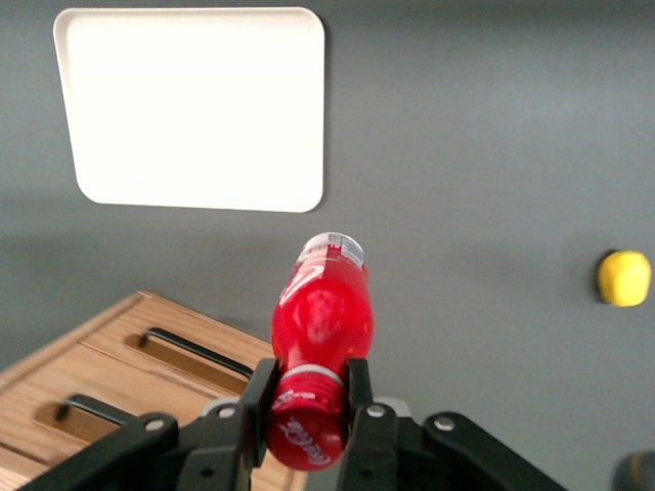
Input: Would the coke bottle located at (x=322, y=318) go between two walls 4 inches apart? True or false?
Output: True
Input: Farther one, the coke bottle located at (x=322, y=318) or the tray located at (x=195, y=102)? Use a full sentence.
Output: Of the two, the coke bottle located at (x=322, y=318) and the tray located at (x=195, y=102), the farther is the tray.
